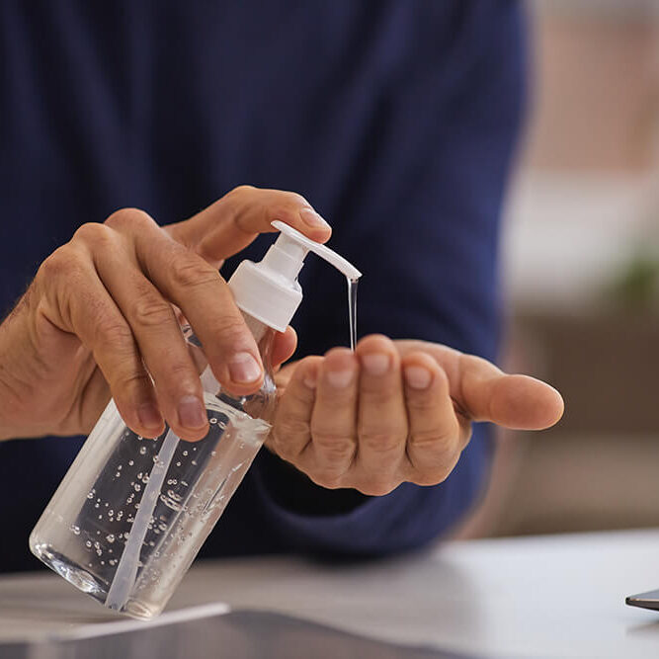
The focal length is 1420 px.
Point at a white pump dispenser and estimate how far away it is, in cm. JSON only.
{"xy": [166, 473], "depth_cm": 56.1}
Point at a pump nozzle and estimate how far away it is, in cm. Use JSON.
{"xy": [281, 277], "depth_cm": 53.6}
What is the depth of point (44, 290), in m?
0.560
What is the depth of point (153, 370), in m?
0.522
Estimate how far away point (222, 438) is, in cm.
56.3
